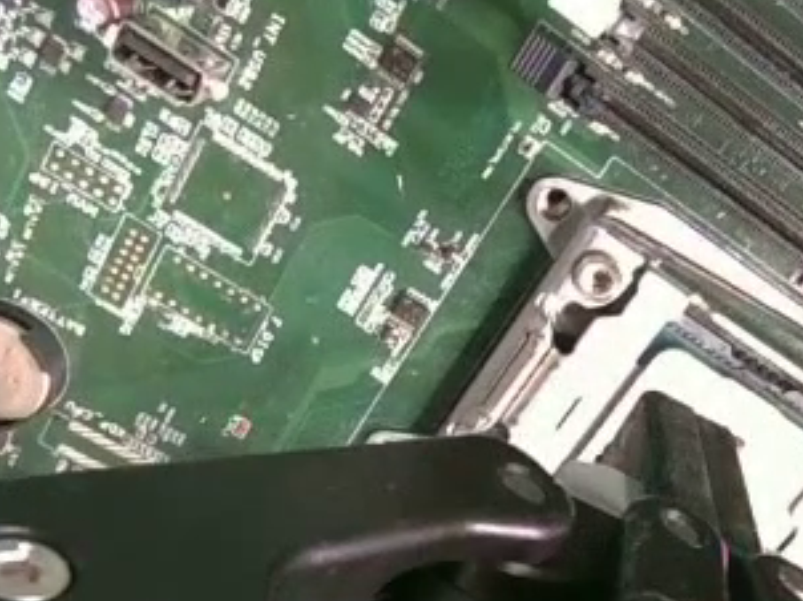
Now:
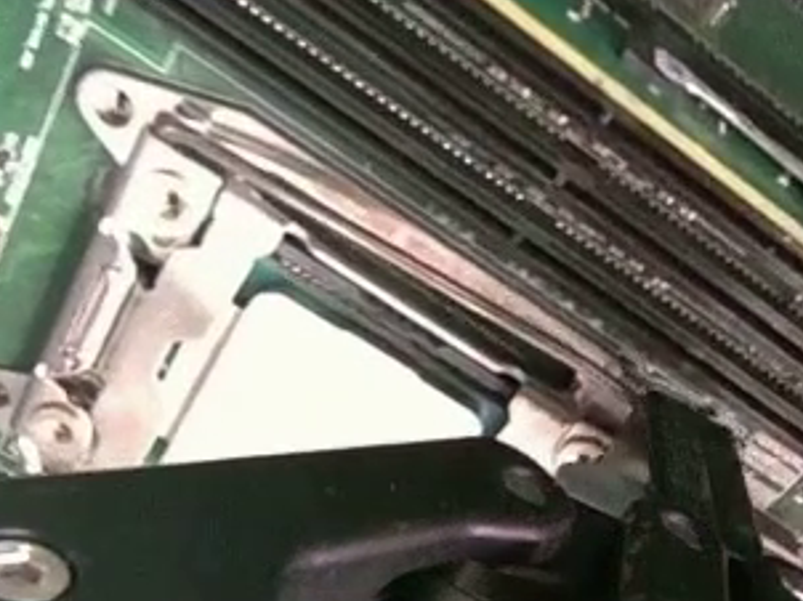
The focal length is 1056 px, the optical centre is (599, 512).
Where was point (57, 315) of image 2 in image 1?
[472, 381]
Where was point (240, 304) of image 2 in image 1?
[642, 362]
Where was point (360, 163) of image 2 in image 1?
[750, 243]
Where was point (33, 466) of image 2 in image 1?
hidden
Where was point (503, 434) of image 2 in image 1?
out of view
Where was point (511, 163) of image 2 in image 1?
out of view
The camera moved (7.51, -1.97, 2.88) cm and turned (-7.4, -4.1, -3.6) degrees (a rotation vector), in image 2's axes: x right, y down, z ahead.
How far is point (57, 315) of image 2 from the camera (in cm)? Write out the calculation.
Same point in image 1: (472, 381)
Lens distortion: small
With the camera's turn undone = (472, 381) rotated by (7.4, 4.1, 3.6) degrees = (559, 235)
Parallax in x = 559 - 57 = 502 px
Pixels from centre = 559 - 599 = -40 px
Depth = (focal length · move right - pixels from centre · move ahead) / parallax = (1056 · 7.51 - (-40) · 2.88) / 502 = (7930.56 - (-115.2)) / 502 = 8045.76 / 502 = 16.0 cm
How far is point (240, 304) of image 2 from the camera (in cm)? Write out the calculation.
Same point in image 1: (642, 362)
Lens distortion: small
With the camera's turn undone = (642, 362) rotated by (7.4, 4.1, 3.6) degrees = (734, 224)
Parallax in x = 734 - 240 = 494 px
Pixels from centre = 734 - 599 = 135 px
Depth = (focal length · move right - pixels from centre · move ahead) / parallax = (1056 · 7.51 - 135 · 2.88) / 494 = (7930.56 - 388.8) / 494 = 7541.76 / 494 = 15.3 cm
